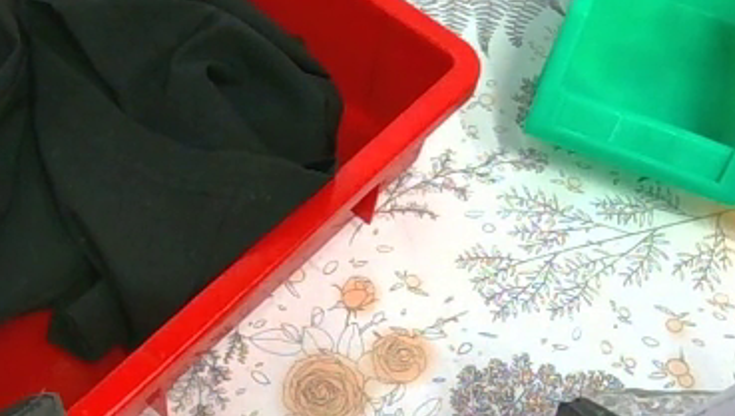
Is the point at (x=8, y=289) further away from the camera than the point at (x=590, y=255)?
Nope.
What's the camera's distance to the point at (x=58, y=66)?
Approximately 39.5 cm.
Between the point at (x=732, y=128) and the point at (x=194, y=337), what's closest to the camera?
The point at (x=194, y=337).
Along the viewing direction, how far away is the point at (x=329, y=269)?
Approximately 43.6 cm.
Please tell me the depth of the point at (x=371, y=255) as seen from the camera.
Approximately 44.4 cm.
